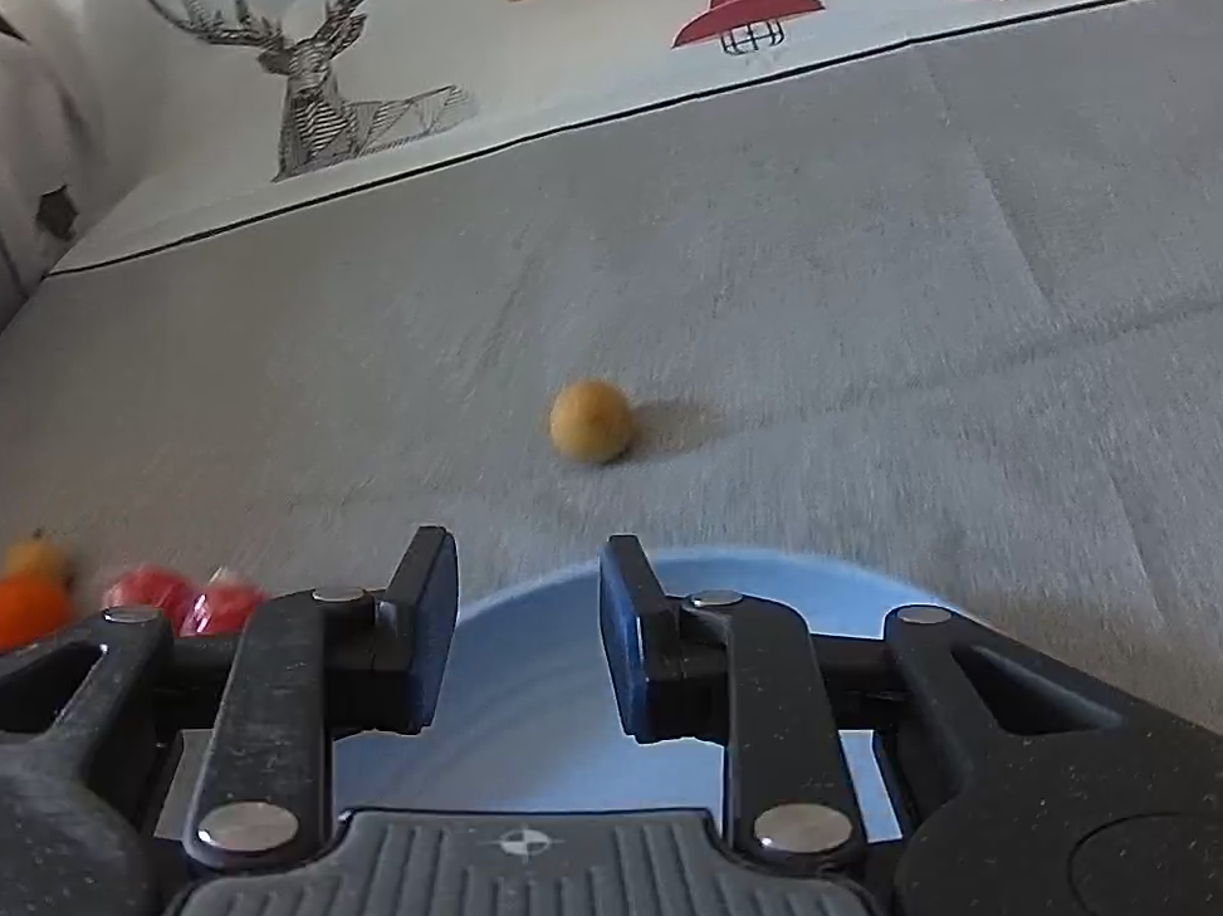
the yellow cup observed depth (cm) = No yellow cup visible
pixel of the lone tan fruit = (595,422)
